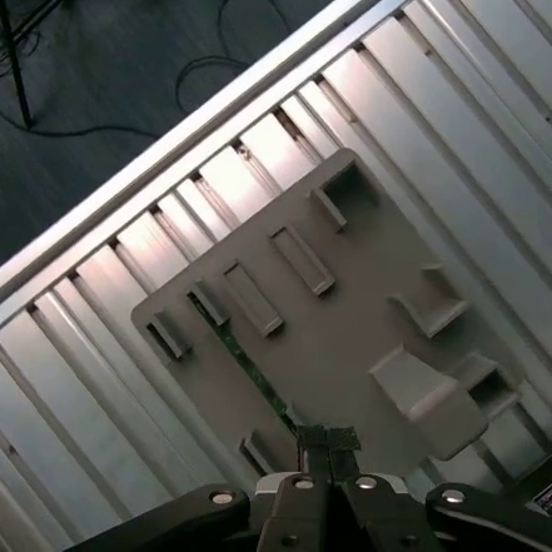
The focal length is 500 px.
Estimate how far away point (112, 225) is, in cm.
37.3
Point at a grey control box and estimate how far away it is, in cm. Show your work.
Pixel: (319, 317)
Edge pixels: (236, 229), (417, 462)
Apparent size = sqrt((417 - 236)^2 + (462 - 229)^2) = 295 px
True size: about 21.6 cm
Depth = focal length * true size / apparent size = 500 * 21.6 / 295 = 36.6 cm
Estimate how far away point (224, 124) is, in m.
0.38
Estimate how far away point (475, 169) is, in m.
0.37
